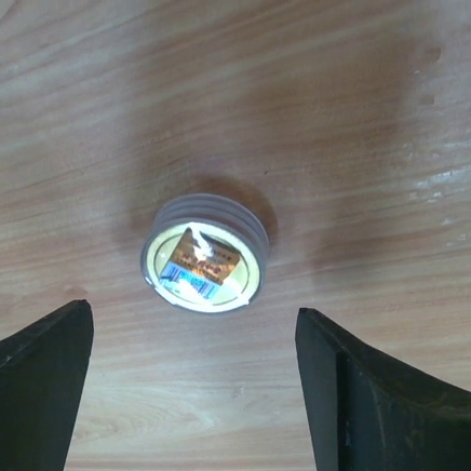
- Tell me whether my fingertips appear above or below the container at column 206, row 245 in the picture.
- Below.
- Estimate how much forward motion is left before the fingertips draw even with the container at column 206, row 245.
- Approximately 0.8cm.
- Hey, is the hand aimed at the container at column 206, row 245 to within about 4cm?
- Yep.
